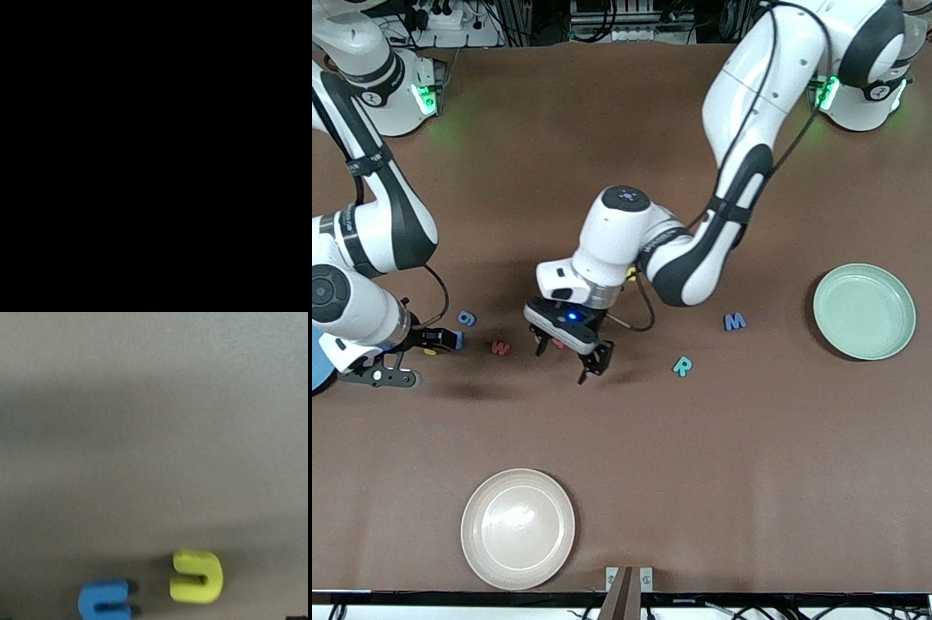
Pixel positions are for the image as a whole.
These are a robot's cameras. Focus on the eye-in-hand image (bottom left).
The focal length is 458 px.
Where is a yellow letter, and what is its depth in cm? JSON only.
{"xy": [196, 575], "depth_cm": 22.5}
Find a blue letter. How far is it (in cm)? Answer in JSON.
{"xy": [107, 617], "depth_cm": 21.8}
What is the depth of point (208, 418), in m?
0.207
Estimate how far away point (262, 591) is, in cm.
22.6
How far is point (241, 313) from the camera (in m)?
0.198
